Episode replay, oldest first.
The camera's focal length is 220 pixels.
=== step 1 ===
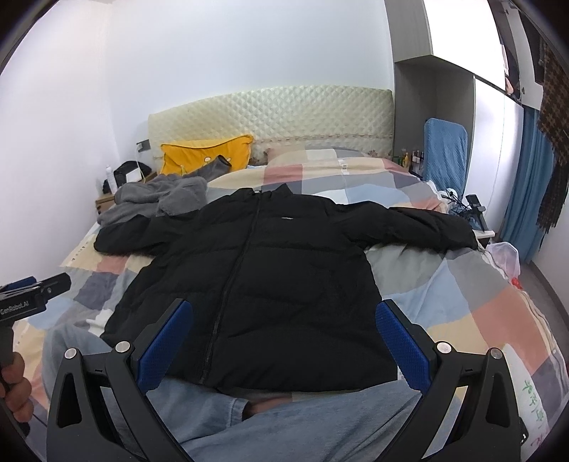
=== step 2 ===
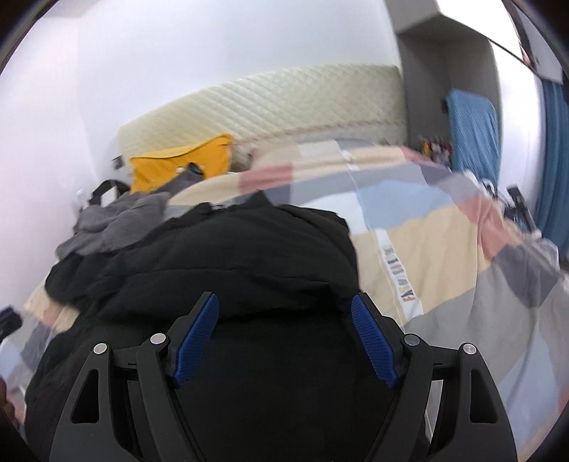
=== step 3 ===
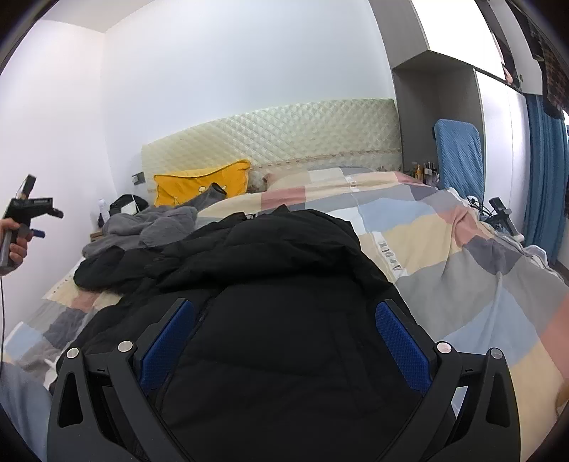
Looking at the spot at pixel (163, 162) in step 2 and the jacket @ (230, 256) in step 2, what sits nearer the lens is the jacket @ (230, 256) in step 2.
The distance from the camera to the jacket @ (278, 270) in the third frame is 0.350 metres.
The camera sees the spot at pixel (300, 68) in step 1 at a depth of 1.127 metres.
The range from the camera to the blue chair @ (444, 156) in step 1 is 0.931 metres.
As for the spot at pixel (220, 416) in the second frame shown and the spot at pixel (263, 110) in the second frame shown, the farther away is the spot at pixel (263, 110) in the second frame shown.
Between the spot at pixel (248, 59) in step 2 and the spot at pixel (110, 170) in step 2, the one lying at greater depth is the spot at pixel (110, 170) in step 2.
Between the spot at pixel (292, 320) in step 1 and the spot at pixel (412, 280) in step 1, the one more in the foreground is the spot at pixel (292, 320) in step 1.
